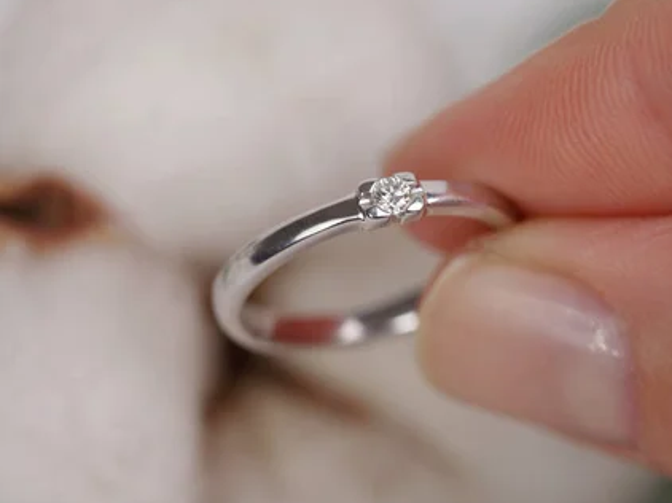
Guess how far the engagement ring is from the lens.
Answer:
~9.6 cm
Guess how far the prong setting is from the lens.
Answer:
~9.5 cm
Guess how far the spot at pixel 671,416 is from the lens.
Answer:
~9.4 cm
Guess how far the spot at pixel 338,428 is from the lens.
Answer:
~11.4 cm
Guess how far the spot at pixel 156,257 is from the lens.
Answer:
~11.3 cm
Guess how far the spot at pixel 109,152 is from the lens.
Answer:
~11.0 cm
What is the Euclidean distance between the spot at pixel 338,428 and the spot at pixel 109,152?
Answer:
~2.5 cm
